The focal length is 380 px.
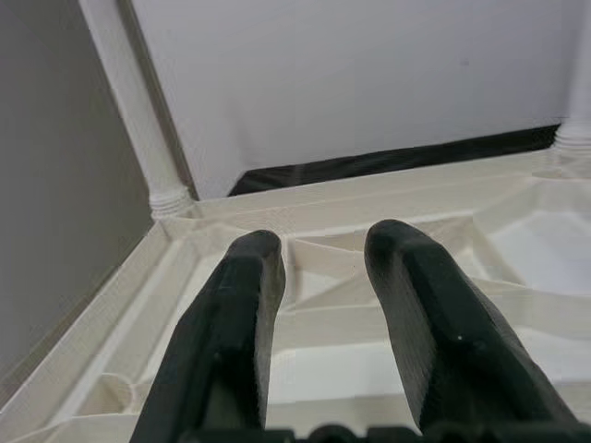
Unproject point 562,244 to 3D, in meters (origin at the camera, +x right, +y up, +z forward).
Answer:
(0.210, -0.019, 0.298)

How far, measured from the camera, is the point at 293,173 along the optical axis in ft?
2.190

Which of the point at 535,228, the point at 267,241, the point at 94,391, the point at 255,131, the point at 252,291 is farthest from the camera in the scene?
the point at 255,131

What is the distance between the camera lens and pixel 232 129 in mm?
711

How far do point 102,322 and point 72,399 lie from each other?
7.0cm

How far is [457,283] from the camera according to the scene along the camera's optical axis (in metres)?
0.067

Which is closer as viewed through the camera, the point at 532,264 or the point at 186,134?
the point at 532,264

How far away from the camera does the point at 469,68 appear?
588 mm

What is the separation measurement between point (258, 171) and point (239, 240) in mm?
638

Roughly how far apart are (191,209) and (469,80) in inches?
18.65

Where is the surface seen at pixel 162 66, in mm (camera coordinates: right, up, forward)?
(-249, 278, 678)

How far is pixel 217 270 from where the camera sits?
7.4cm

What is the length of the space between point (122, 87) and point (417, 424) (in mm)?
447

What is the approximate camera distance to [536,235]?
0.319m

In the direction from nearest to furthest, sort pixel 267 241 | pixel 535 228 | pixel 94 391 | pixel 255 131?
pixel 267 241, pixel 94 391, pixel 535 228, pixel 255 131

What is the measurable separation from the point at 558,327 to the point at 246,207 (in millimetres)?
319

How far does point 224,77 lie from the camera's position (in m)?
0.667

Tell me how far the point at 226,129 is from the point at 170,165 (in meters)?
0.280

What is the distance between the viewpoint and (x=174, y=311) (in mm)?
318

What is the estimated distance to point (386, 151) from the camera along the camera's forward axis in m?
0.646

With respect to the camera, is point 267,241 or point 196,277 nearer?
point 267,241

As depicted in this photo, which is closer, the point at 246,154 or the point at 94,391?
the point at 94,391

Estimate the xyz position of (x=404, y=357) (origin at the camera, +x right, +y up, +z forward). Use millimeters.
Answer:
(21, -28, 76)
